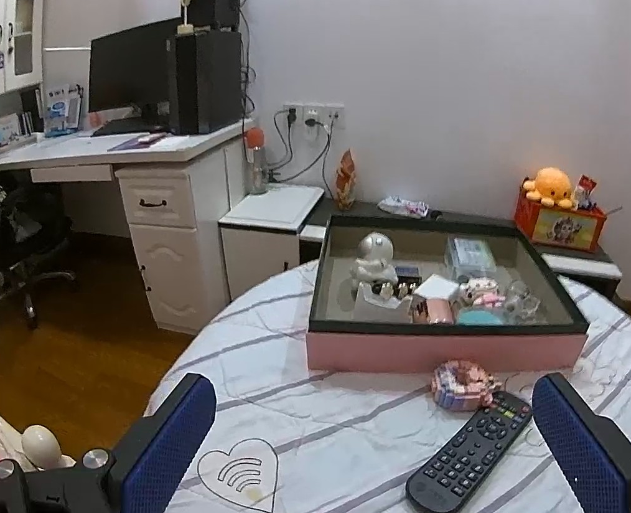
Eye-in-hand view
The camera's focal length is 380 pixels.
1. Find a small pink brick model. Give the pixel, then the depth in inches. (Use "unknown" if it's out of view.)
(x=462, y=383), 12.3 inches
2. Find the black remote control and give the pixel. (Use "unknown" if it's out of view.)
(x=470, y=460)
